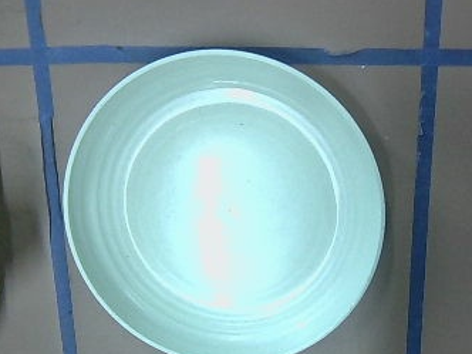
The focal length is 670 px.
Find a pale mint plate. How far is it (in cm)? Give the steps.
Pixel: (225, 204)
Opposite edges: (64, 208), (384, 208)
Size in the image = 384 − 64 = 320 px
Real size ≈ 19.6 cm
Depth = focal length × real size ÷ size in the image = 670 × 19.6 ÷ 320 = 41.0 cm
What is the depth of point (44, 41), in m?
0.40
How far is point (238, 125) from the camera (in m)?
0.41
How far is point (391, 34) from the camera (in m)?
0.40
